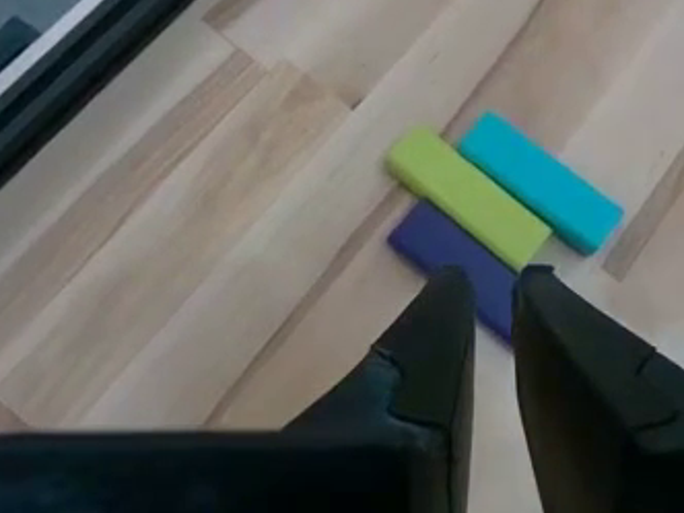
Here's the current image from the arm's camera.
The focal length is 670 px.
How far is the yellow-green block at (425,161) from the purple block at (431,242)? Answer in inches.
Somewhere around 1.4 in.
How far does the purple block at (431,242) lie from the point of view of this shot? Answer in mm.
Its depth is about 283 mm.
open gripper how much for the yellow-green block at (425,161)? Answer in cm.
That'd be about 2.3 cm.
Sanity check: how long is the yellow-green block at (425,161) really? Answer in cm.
About 7.7 cm.
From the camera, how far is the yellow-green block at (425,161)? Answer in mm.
It's roughly 293 mm from the lens.
